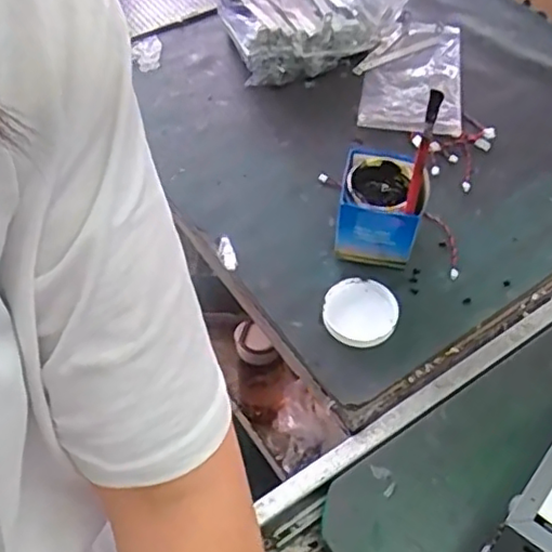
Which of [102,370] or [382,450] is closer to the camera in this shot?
[102,370]

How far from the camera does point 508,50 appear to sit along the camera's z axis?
105.0 centimetres

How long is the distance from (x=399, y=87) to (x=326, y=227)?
11.72 inches

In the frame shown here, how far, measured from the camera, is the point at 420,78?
99.8 centimetres

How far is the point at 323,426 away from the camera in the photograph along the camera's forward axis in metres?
1.026

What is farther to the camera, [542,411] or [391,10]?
[391,10]

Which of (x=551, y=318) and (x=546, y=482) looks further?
(x=551, y=318)

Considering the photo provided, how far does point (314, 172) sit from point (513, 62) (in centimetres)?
40.5

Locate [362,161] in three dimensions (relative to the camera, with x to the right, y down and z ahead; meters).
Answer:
(0.105, -0.139, 0.787)

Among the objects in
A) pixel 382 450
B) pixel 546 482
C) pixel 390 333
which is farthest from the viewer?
pixel 390 333

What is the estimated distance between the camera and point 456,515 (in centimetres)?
61.3

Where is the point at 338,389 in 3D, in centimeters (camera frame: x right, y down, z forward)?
(6.8, 12.4, 70.6)

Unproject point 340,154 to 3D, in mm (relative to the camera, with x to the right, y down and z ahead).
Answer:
(90, -169, 900)

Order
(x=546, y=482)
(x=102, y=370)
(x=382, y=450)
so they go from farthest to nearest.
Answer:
(x=382, y=450) → (x=546, y=482) → (x=102, y=370)

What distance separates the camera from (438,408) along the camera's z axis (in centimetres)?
67.2

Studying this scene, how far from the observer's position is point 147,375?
0.301m

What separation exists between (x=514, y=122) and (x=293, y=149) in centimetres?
36.6

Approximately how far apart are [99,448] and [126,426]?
0.078 ft

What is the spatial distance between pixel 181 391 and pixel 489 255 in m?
0.592

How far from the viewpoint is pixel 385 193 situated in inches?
31.26

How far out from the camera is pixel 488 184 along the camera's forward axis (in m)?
0.917

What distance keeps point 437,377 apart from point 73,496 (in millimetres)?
450

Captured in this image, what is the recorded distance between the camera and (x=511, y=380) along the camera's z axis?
2.317 feet
